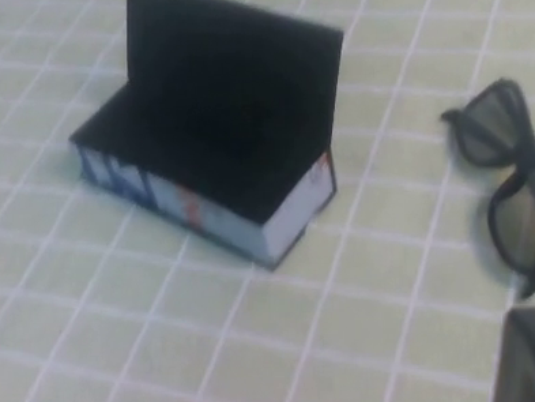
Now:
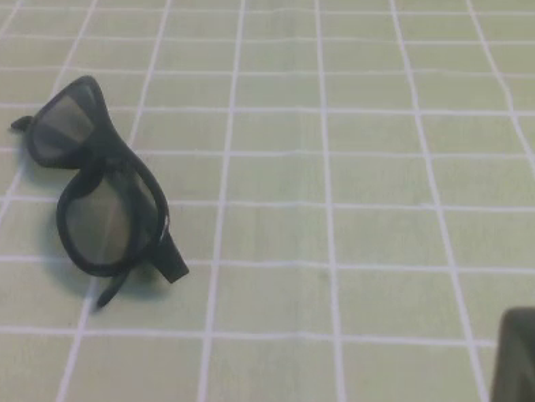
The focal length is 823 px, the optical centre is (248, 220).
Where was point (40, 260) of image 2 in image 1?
[471, 249]
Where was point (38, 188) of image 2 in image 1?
[466, 180]
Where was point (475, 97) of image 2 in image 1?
out of view
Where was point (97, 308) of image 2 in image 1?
[520, 299]
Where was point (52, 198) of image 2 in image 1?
[478, 191]
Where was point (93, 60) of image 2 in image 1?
[506, 43]
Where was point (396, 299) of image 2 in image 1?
out of view
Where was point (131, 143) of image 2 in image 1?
out of view
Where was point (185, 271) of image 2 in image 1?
out of view
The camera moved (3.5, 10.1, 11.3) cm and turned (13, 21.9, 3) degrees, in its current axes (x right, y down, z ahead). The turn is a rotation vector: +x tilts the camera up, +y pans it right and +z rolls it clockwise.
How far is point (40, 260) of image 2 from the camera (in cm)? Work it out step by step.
Match in image 1: (471, 249)
Lens distortion: small
With the camera's turn undone = (471, 249) rotated by (-13, -21.9, -3) degrees = (158, 436)
Disparity in y = 436 - 260 = 176 px
Pixels from centre = 436 - 220 = 216 px
Depth = (focal length × move down - pixels from centre × move ahead) / disparity = (823 × 10.1 - 216 × 11.3) / 176 = (8312.3 - 2440.8) / 176 = 5871.5 / 176 = 33.4 cm
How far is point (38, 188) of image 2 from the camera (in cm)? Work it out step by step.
Match in image 1: (466, 180)
Lens distortion: small
With the camera's turn undone = (466, 180) rotated by (-13, -21.9, -3) degrees = (148, 366)
Disparity in y = 366 - 188 = 178 px
Pixels from centre = 366 - 220 = 146 px
Depth = (focal length × move down - pixels from centre × move ahead) / disparity = (823 × 10.1 - 146 × 11.3) / 178 = (8312.3 - 1649.8) / 178 = 6662.5 / 178 = 37.4 cm
